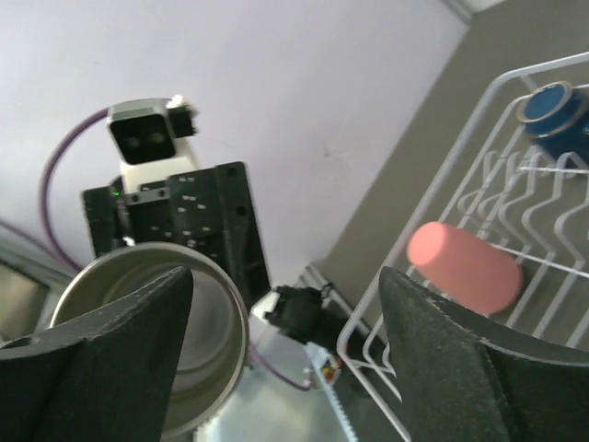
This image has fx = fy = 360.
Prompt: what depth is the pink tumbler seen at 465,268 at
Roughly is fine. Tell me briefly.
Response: About 368 millimetres.

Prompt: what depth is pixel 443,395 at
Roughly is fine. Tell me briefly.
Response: About 88 millimetres.

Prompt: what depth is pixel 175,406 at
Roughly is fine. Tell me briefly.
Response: About 156 millimetres.

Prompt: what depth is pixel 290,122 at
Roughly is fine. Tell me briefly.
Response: About 859 millimetres.

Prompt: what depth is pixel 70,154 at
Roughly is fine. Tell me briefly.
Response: About 763 millimetres.

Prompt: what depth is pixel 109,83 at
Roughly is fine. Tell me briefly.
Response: About 757 millimetres.

